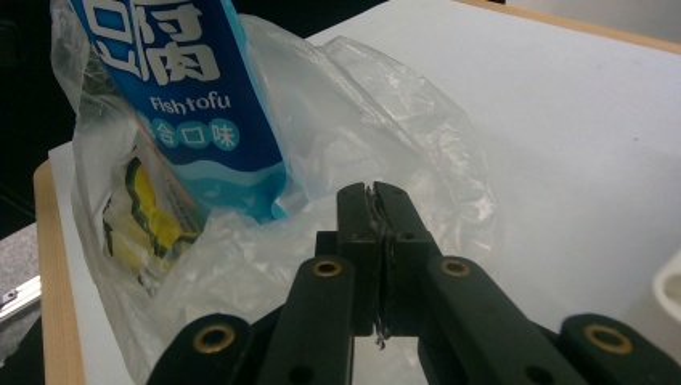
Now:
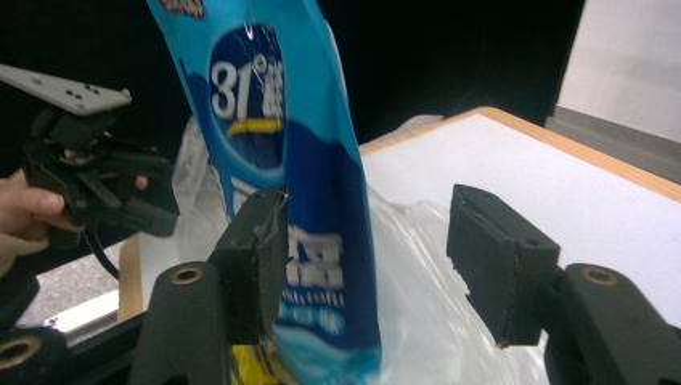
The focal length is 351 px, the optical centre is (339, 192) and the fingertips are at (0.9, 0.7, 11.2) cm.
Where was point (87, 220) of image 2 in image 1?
out of view
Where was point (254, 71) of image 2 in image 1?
out of view
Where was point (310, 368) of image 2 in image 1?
[221, 207]
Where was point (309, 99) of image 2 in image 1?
out of view
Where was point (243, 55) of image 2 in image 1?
out of view
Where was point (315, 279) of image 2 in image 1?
[187, 74]
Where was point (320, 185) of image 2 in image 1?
out of view
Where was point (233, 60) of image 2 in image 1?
out of view
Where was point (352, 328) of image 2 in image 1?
[248, 136]
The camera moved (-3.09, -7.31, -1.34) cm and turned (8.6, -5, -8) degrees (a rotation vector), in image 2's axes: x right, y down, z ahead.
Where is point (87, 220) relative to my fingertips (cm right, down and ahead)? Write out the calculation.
Match in image 1: out of view, so can't triangulate
Depth ≈ 27.3 cm
Right of the camera ≈ -19.9 cm
Down from the camera ≈ 2.2 cm
From the fingertips = (right, down, depth) - fingertips = (-19.9, 2.2, 27.3) - (0.9, 0.7, 11.2) = (-20.8, 1.5, 16.1) cm
Would the fingertips close on that exact spot? no
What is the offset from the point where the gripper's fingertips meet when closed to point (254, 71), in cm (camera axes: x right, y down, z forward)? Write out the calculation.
Match in image 1: out of view, so can't triangulate
Depth ≈ 15.0 cm
Right of the camera = (x - centre x) * depth / focal length = (254 - 339) * 15.0 / 351 = -3.6 cm
Down from the camera = (y - centre y) * depth / focal length = (71 - 192) * 15.0 / 351 = -5.2 cm
From the fingertips = (right, down, depth) - fingertips = (-3.6, -5.2, 15.0) - (0.9, 0.7, 11.2) = (-4.5, -5.9, 3.8) cm
Would the fingertips close on that exact spot? no
